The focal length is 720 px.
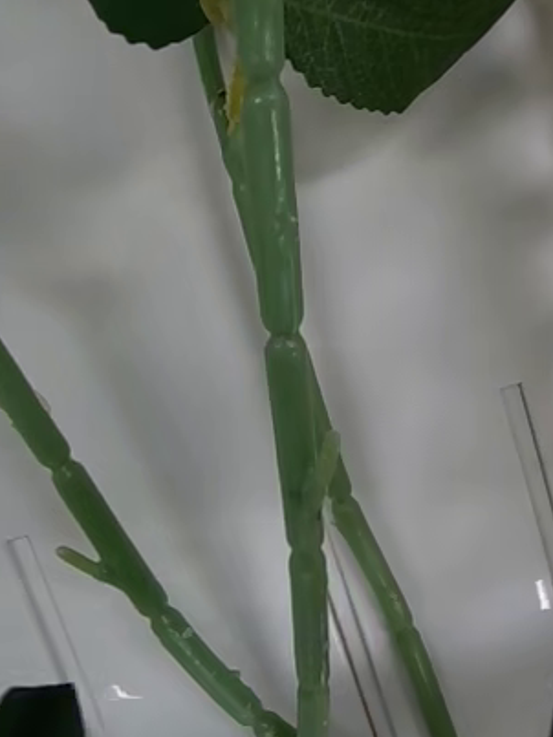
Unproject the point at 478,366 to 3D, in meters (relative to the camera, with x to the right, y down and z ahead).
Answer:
(0.042, 0.000, 0.146)

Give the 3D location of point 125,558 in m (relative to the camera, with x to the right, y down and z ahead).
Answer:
(-0.032, 0.040, 0.154)

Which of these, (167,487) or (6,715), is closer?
(6,715)

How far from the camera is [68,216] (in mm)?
140

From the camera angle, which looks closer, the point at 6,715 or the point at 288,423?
the point at 6,715

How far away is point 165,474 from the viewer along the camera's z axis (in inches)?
5.85

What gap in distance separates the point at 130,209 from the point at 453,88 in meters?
0.067

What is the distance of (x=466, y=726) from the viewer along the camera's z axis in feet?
0.514

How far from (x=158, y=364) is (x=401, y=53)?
7.3cm

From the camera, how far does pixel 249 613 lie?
153mm

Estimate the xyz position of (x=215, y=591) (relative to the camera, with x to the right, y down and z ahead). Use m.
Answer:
(-0.013, 0.047, 0.153)

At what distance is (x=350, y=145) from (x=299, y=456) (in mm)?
63

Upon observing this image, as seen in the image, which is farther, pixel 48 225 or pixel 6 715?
pixel 48 225

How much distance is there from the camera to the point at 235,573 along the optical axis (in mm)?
152

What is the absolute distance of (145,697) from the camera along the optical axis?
0.512ft

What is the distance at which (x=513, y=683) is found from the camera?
0.511 feet

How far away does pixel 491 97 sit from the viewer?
0.451 feet

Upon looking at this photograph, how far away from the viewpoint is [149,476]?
0.487 feet

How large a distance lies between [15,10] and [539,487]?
141 mm

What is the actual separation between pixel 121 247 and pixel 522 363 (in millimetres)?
84

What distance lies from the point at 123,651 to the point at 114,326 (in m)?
0.069
